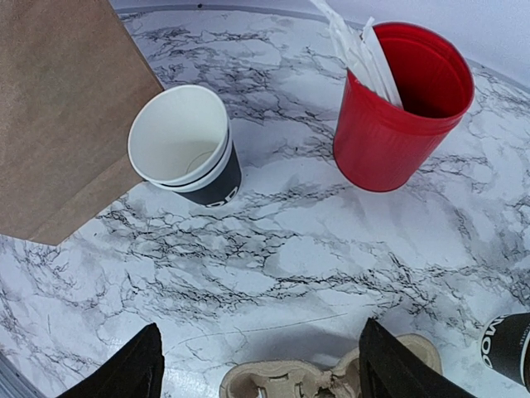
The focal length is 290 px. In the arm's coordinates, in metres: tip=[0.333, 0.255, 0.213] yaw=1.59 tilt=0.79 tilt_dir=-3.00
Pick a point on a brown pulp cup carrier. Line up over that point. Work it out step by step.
Brown pulp cup carrier: at (341, 385)
Spot straight below the gripper: (282, 307)
Offset right in the picture ≈ 0.056 m
Offset up in the picture ≈ -0.075 m
Picture right, in the arm's axes = (cos(yaw), sin(yaw)) = (cos(1.59), sin(1.59)) = (-0.019, 1.000)
Picture up, in the arm's axes = (-sin(yaw), cos(yaw)) = (-1.000, -0.019)
Move = offset right × picture right + offset up × picture up = 0.056 × (-0.019, 1.000) + (-0.075) × (-1.000, -0.019) = (0.074, 0.057) m
Target = tip + move = (0.333, 0.255) + (0.074, 0.057) = (0.407, 0.312) m
Length of the move = √(0.074² + 0.057²) = 0.093 m
Lined up already (within 0.02 m)? 0.093 ≥ 0.02, so no
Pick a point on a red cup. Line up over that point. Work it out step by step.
Red cup: at (383, 143)
Spot straight below the gripper: (282, 307)
Offset right in the picture ≈ 0.089 m
Offset up in the picture ≈ 0.126 m
Picture right, in the arm's axes = (cos(yaw), sin(yaw)) = (cos(1.59), sin(1.59)) = (-0.019, 1.000)
Picture up, in the arm's axes = (-sin(yaw), cos(yaw)) = (-1.000, -0.019)
Move = offset right × picture right + offset up × picture up = 0.089 × (-0.019, 1.000) + 0.126 × (-1.000, -0.019) = (-0.128, 0.087) m
Target = tip + move = (0.333, 0.255) + (-0.128, 0.087) = (0.205, 0.342) m
Length of the move = √((-0.128)² + 0.087²) = 0.155 m
Lined up already (within 0.02 m)? 0.155 ≥ 0.02, so no
